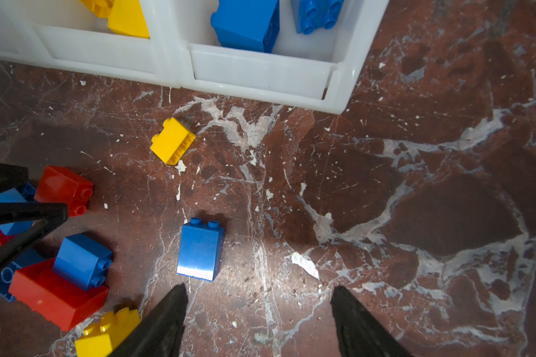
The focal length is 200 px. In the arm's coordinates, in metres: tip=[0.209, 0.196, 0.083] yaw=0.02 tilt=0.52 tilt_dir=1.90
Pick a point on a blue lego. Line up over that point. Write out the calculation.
Blue lego: at (200, 249)
Where the gripper would land: (270, 245)
Gap right in the picture ≈ -0.054 m
Gap up in the picture ≈ 0.000 m
Picture right, in the arm's axes = (cos(yaw), sin(yaw)) = (cos(0.02), sin(0.02)) = (1.000, 0.020)
Picture up, in the arm's axes = (-sin(yaw), cos(yaw)) = (-0.020, 1.000)
Move = gap right × picture right + gap up × picture up = -0.054 × (1.000, 0.020) + 0.000 × (-0.020, 1.000) = (-0.054, -0.001) m
New position = tip + move = (0.209, 0.196) + (-0.054, -0.001) = (0.155, 0.195) m
Distance to move = √((-0.054)² + (-0.001)²) = 0.054 m
Already lined up (within 0.02 m)? 0.054 ≥ 0.02, so no
